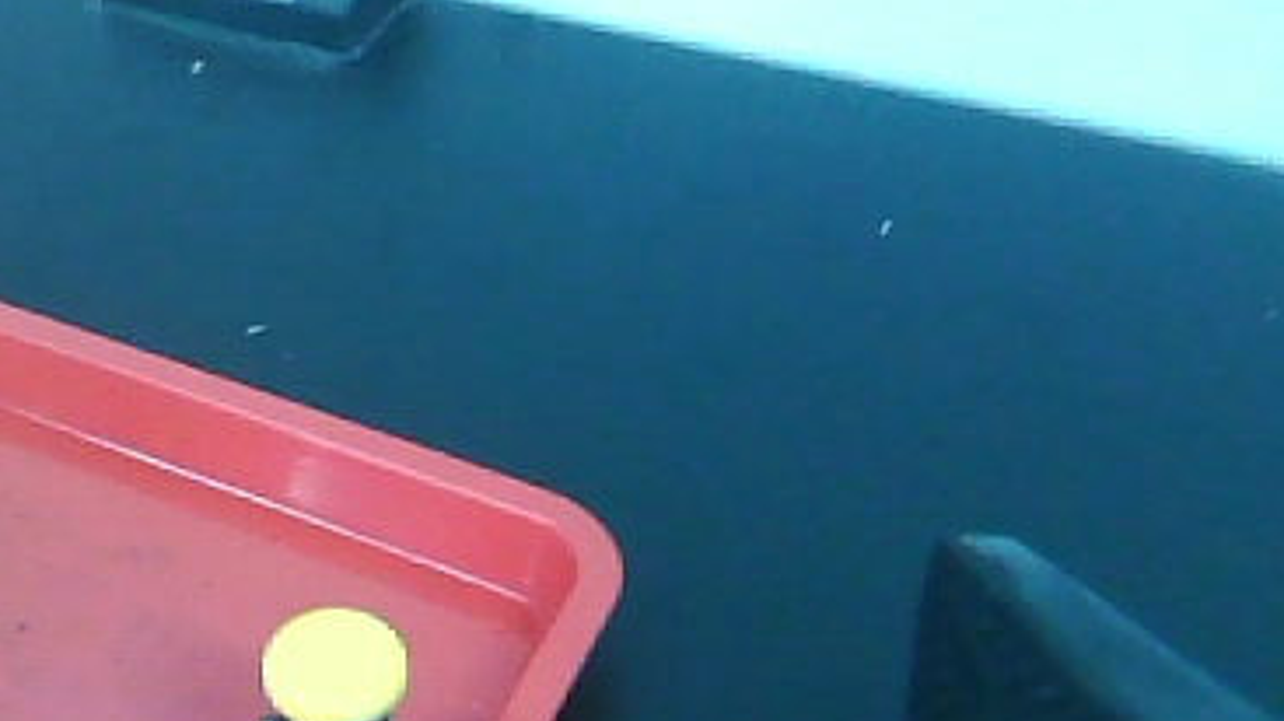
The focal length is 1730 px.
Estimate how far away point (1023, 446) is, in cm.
65.4
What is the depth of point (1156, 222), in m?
0.779
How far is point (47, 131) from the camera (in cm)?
82.7
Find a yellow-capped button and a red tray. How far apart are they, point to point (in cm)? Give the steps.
Yellow-capped button: at (334, 663), depth ~ 45.6 cm
Red tray: at (110, 519), depth ~ 60.6 cm
Gap in the image plane ~ 8.6 cm
Depth gap = 60.6 - 45.6 = 15.0 cm
Straight-line distance = sqrt(gap in the image plane**2 + depth gap**2) = sqrt(8.6**2 + 15.0**2) = 17.3 cm
